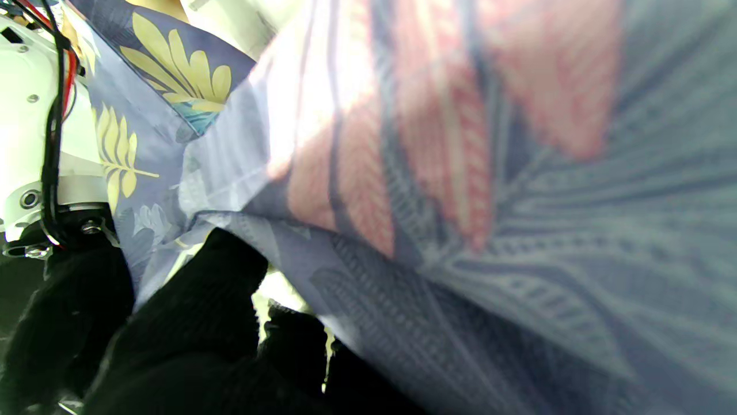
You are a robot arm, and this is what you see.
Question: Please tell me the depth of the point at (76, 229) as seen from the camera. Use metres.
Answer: 0.193 m

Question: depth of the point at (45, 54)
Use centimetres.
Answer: 20.7 cm

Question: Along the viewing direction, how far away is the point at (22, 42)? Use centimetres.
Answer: 20.5 cm

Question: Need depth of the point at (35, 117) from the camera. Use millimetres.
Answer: 195 mm

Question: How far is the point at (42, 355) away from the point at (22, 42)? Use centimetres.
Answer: 20.9 cm

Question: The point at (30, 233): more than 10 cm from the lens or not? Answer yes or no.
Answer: Yes

